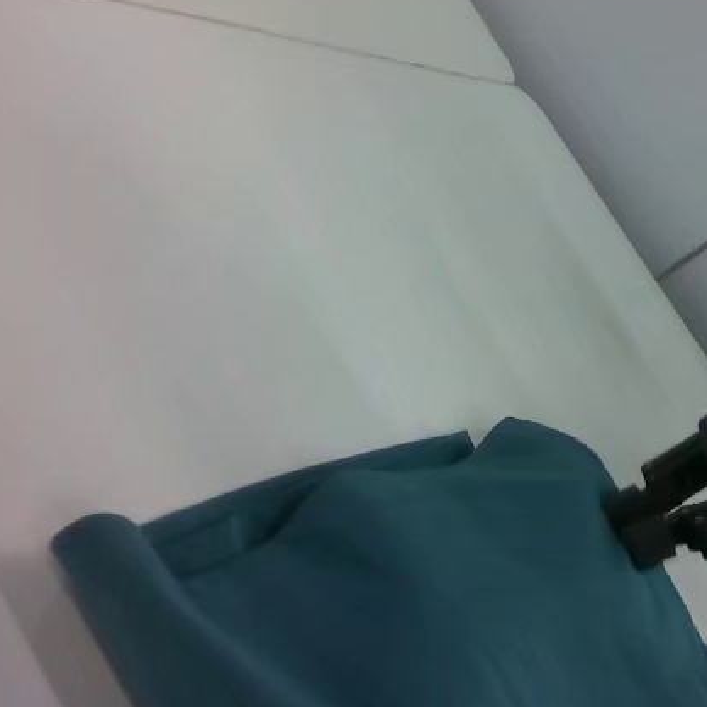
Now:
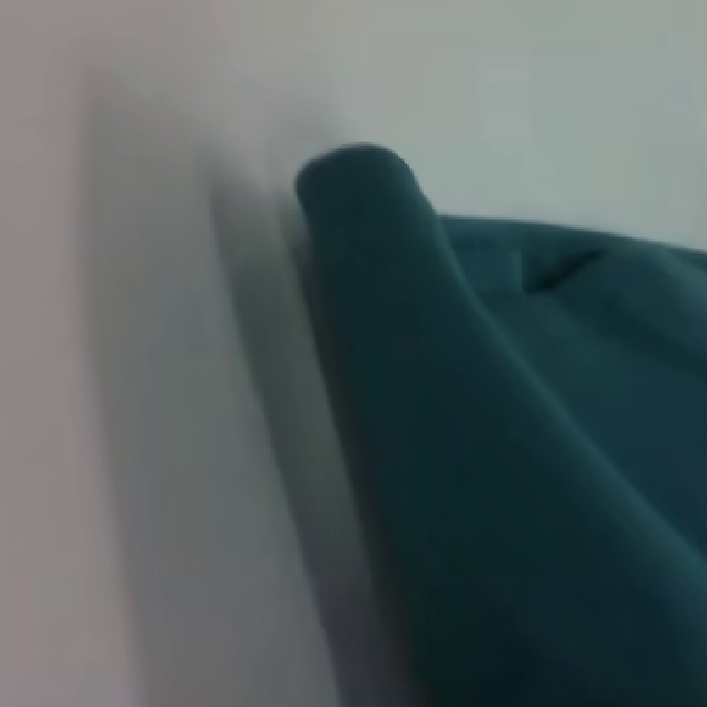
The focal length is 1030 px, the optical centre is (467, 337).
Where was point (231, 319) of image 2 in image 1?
[30, 650]
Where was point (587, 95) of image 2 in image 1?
[278, 365]
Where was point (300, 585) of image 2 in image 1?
out of view
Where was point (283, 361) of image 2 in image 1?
[75, 664]
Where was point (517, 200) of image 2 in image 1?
[235, 471]
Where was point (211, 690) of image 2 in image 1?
out of view
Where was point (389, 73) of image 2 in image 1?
[110, 425]
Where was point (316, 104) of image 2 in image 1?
[59, 473]
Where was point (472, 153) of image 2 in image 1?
[190, 452]
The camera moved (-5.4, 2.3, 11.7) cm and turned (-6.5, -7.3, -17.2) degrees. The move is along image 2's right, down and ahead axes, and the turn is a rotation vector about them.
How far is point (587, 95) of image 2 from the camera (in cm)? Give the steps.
In image 1: (278, 365)
Lens distortion: small
Without the rotation = (278, 365) rotated by (6.5, 7.3, 17.2) degrees = (426, 213)
Shift in x = 426 - 587 = -161 px
Pixels from centre = 426 - 467 = -41 px
Depth = (focal length * move right - pixels from centre * move ahead) / shift = (1030 * (-5.4) - (-41) * 11.7) / (-161) = (-5562 - (-479.7)) / (-161) = -5082.3 / (-161) = 31.6 cm
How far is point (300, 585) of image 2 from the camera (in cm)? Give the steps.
In image 1: out of view, so can't triangulate
Depth by eye: about 18.7 cm
